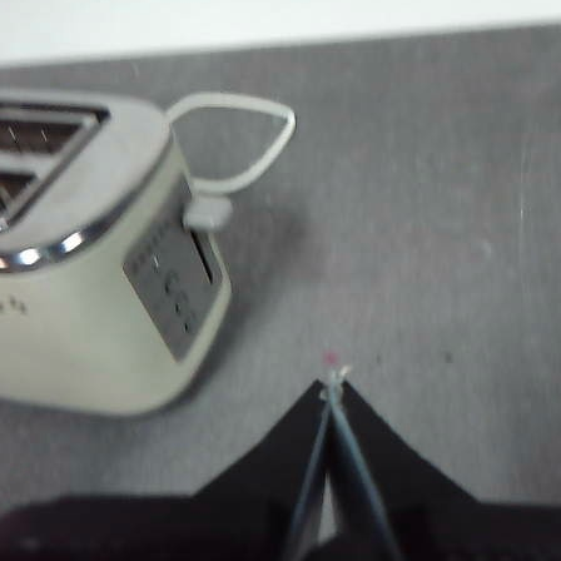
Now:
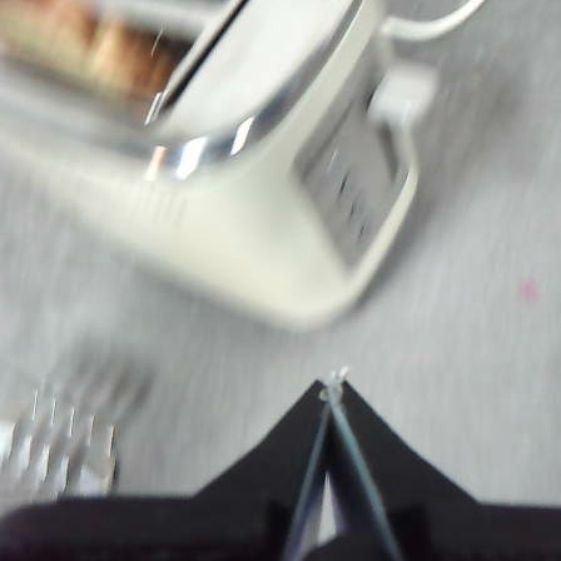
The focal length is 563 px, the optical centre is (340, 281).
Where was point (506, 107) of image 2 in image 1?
[294, 234]
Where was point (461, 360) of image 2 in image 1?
hidden
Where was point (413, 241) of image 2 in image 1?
[234, 340]
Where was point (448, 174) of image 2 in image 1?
[257, 286]
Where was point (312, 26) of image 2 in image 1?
[128, 164]
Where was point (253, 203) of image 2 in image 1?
[89, 293]
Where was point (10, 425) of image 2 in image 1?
out of view
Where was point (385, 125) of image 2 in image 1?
[195, 240]
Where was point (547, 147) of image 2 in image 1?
[328, 258]
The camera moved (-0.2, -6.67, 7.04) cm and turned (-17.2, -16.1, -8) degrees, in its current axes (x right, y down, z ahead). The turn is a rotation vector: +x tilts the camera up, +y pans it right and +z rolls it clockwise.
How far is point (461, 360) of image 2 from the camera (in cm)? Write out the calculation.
In image 1: hidden, so can't triangulate
Depth ~ 34.2 cm
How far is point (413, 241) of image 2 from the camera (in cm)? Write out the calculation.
In image 1: (234, 340)
Lens distortion: small
Without the rotation = (234, 340) rotated by (17.2, 16.1, 8) degrees = (399, 165)
Shift in y = 165 - 241 = -76 px
Pixels from centre = 165 - 281 = -116 px
Depth = (focal length * move down - pixels from centre * move ahead) / shift = (563 * (-6.67) - (-116) * 7.04) / (-76) = (-3755.21 - (-816.64)) / (-76) = -2938.57 / (-76) = 38.7 cm
